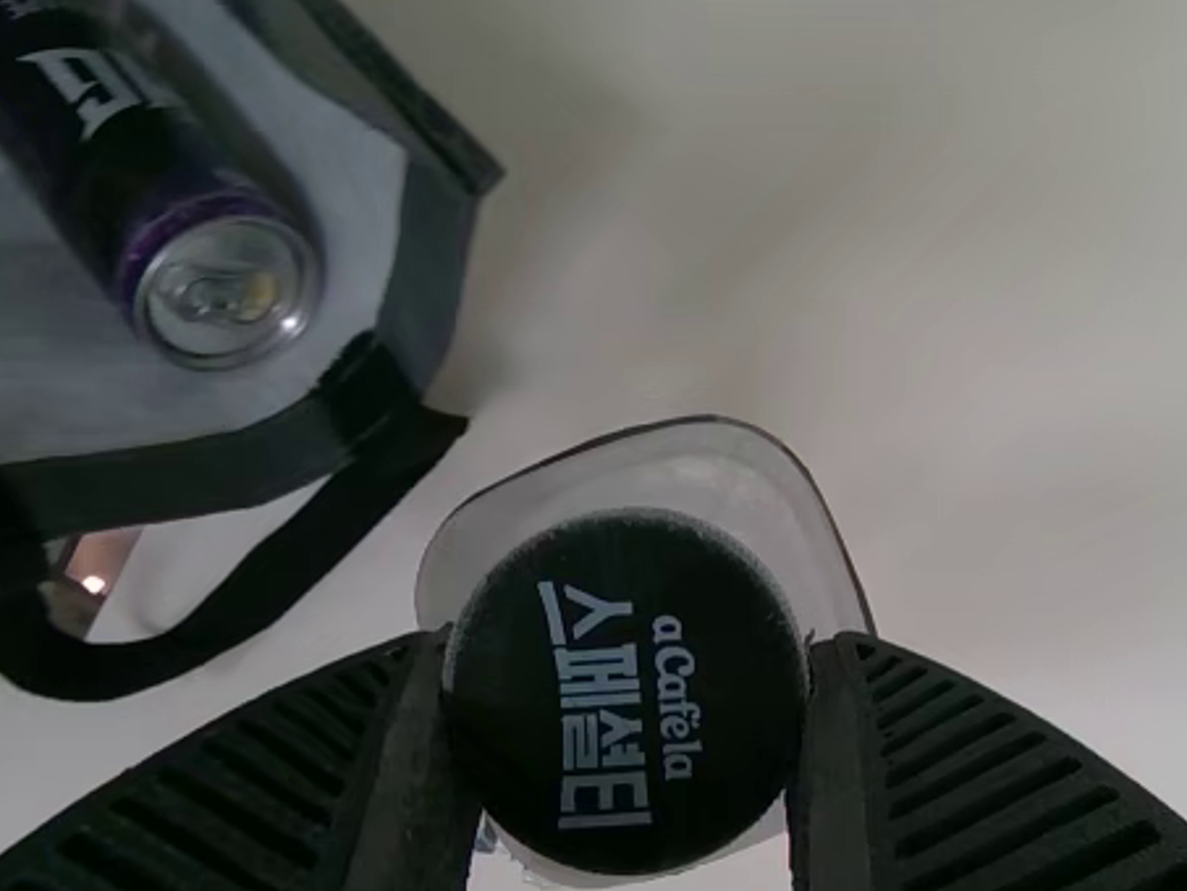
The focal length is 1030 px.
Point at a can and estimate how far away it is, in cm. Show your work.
Location: (210, 271)
Edges: (53, 219), (181, 102)
Size in pixels = sqrt((181 - 53)**2 + (219 - 102)**2) = 173 px
Real size ~ 5.3 cm
Depth = focal length * real size / size in pixels = 1030 * 5.3 / 173 = 31.6 cm
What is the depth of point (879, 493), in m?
0.34
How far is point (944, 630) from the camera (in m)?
0.34
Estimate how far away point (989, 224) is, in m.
0.35
